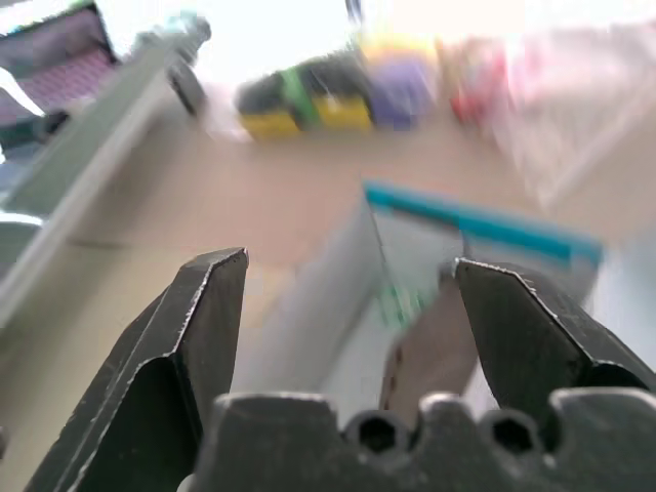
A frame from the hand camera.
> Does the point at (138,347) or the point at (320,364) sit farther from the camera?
the point at (320,364)
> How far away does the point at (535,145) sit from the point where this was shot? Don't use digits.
thirty-one centimetres
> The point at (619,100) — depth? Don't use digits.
thirty-two centimetres
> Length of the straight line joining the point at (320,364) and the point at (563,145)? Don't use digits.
twenty-four centimetres
